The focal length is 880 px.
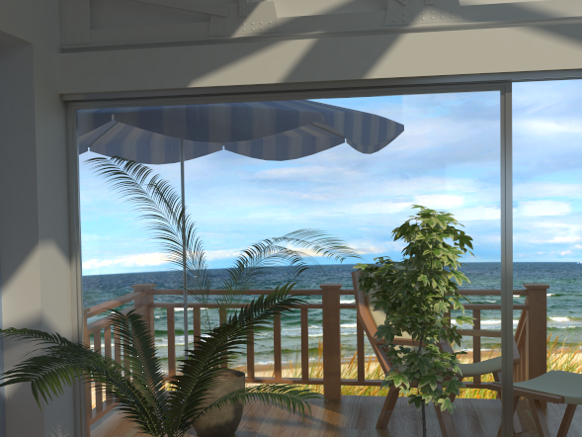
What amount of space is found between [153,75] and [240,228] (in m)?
0.87

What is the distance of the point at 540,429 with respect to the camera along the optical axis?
181 inches

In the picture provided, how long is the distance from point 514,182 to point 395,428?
22.4ft

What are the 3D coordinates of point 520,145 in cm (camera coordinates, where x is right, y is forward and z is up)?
(268, 1063, 85)

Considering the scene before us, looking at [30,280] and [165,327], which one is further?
[165,327]

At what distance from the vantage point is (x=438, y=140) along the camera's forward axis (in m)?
4.27

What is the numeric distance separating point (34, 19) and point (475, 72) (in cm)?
207

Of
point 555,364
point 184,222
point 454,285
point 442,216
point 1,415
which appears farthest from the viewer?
point 555,364

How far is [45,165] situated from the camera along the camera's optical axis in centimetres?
419

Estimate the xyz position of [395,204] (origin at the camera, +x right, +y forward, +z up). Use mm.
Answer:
(502, 4302, 68)

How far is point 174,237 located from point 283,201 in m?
0.59

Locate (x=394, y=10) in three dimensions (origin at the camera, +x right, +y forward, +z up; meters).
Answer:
(0.48, 4.20, 0.98)

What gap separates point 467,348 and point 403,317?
37.3 inches

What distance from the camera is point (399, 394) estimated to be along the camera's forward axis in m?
4.32

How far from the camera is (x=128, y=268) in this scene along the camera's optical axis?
14.7 ft

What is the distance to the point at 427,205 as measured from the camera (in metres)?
4.29

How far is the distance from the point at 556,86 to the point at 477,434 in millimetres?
7126

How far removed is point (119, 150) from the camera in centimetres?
446

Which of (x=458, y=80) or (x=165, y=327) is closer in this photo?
(x=458, y=80)

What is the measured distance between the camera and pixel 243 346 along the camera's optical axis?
441 cm

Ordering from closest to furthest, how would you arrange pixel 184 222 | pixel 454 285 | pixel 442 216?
1. pixel 442 216
2. pixel 454 285
3. pixel 184 222

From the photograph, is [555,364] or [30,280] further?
[555,364]

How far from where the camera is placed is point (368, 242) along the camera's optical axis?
4.32 metres
